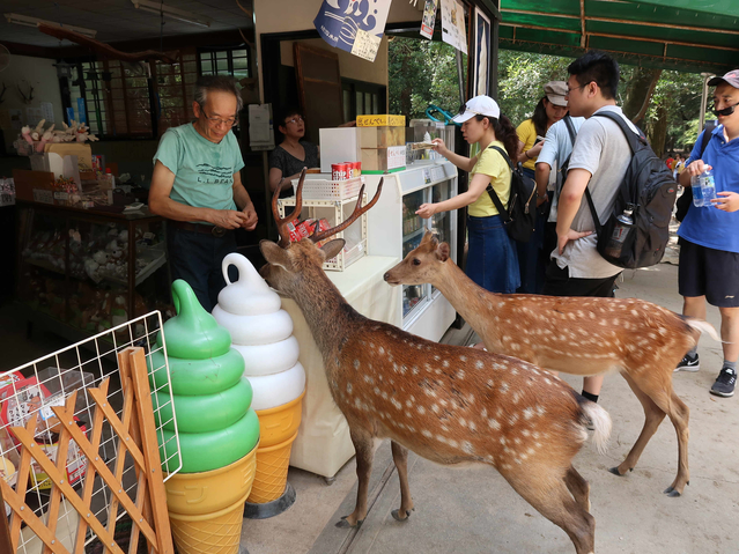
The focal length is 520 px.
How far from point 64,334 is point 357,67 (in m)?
5.37

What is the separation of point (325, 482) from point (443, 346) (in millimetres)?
1134

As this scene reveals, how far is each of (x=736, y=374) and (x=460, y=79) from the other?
313cm

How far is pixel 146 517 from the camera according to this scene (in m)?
1.76

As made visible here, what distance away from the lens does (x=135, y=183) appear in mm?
6421

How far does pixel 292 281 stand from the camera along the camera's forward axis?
8.08ft

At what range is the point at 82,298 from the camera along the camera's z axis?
13.8 feet

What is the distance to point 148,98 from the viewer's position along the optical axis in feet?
27.1

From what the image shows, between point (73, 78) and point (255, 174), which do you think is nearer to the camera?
point (255, 174)

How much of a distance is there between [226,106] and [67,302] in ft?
8.44

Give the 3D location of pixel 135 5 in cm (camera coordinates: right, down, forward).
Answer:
(-261, -303, 581)

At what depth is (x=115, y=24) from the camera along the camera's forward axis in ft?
23.9

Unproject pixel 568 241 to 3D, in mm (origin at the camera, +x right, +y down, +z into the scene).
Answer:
(1172, -211, 3063)

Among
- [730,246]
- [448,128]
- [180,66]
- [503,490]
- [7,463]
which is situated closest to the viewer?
[7,463]

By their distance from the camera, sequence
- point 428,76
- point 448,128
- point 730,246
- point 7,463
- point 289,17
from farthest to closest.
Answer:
point 428,76, point 289,17, point 448,128, point 730,246, point 7,463

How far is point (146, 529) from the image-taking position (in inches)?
67.7

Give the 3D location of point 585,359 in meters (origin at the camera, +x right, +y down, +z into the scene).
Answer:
(1.14, 0.43, 2.74)

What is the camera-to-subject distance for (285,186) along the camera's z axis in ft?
15.4

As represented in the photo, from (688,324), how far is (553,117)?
2752 mm

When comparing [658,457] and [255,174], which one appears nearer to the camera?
[658,457]

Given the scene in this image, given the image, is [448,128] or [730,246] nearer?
[730,246]

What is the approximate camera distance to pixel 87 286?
4.16 m

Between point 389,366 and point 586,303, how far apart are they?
1292mm
